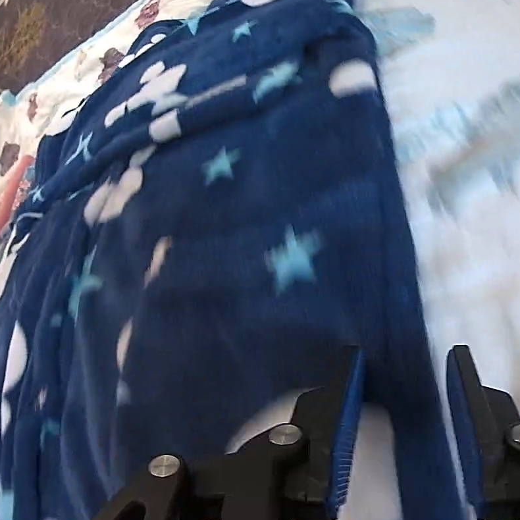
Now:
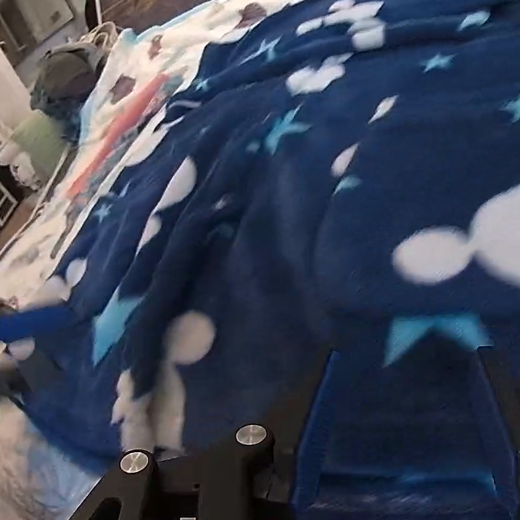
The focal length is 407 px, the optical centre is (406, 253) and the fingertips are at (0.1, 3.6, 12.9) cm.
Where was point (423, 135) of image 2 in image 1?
[186, 312]
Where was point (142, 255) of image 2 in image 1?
[5, 445]
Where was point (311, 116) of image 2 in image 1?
[105, 264]
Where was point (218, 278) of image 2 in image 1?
[58, 488]
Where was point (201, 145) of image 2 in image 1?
[26, 299]
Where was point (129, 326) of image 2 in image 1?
out of view
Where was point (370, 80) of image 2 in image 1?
[160, 198]
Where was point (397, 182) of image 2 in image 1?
[164, 395]
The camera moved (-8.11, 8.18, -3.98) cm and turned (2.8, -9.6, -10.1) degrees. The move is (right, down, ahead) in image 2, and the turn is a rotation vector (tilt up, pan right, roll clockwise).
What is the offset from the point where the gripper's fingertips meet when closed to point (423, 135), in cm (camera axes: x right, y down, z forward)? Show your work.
Same point in image 1: (186, 312)
Lens distortion: too large to triangulate
Depth ≈ 20.8 cm
Right of the camera ≈ 0.9 cm
Down from the camera ≈ -6.2 cm
Offset = (right, down, depth) - fingertips = (0.9, -6.2, 20.8) - (0.1, 3.6, 12.9) = (0.8, -9.8, 7.9) cm
Between the fingers? no
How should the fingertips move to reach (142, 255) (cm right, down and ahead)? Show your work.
Same point in image 1: (5, 445)
Lens distortion: too large to triangulate
Depth ≈ 20.9 cm
Right of the camera ≈ -16.0 cm
Down from the camera ≈ 0.1 cm
Offset = (right, down, depth) - fingertips = (-16.0, 0.1, 20.9) - (0.1, 3.6, 12.9) = (-16.1, -3.5, 8.0) cm
Between the fingers? no
